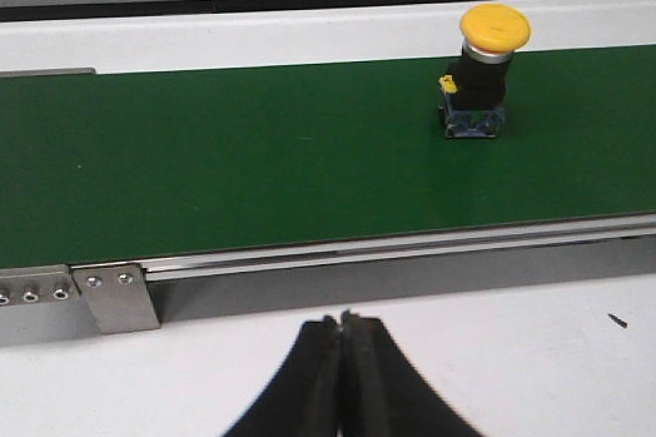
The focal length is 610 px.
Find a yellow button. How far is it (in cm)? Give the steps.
Pixel: (496, 28)
Endpoints: (461, 28), (530, 28)
Apparent span = 530 - 461 = 69 px
True span ≈ 3.8 cm
Distance from the camera = focal length × true span / apparent span = 610 × 3.8 / 69 = 33.6 cm
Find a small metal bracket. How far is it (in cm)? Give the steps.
Pixel: (115, 293)
Endpoints: (89, 306), (146, 288)
Apparent span = √((146 - 89)² + (306 - 288)²) = 60 px
True span ≈ 3.5 cm
Distance from the camera = focal length × true span / apparent span = 610 × 3.5 / 60 = 35.6 cm
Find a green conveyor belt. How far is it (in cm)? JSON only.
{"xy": [127, 165], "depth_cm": 36.0}
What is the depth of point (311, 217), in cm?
34.3
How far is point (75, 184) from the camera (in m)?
0.349
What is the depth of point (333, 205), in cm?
34.8
